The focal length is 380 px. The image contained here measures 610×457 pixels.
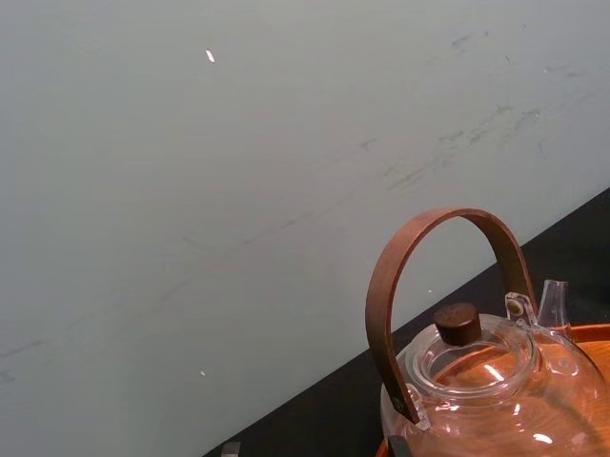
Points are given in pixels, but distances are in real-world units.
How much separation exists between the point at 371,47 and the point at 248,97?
0.15m

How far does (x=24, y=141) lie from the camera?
32.0 centimetres

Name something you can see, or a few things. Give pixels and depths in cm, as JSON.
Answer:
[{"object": "teapot", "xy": [477, 366], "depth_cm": 21.5}]

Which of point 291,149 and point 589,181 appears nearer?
point 291,149

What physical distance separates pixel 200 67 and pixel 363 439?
1.178 feet

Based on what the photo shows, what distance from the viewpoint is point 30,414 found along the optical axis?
34.5 centimetres

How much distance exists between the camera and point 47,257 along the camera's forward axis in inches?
13.19

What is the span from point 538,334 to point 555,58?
1.427ft

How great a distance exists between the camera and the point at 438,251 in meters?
0.46

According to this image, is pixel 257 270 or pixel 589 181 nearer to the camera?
pixel 257 270

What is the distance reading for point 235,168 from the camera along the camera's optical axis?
1.232 ft

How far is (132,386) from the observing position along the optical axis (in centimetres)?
36.8

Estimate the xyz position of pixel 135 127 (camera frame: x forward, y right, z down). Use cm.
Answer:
(34.3, -15.7, -9.3)

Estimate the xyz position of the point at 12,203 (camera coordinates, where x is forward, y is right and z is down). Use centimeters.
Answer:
(32.3, -25.5, -2.2)

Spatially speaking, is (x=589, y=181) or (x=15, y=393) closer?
(x=15, y=393)

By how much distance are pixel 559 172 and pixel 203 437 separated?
56.1cm

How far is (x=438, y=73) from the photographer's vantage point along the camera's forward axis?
0.44m

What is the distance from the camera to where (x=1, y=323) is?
1.087 feet
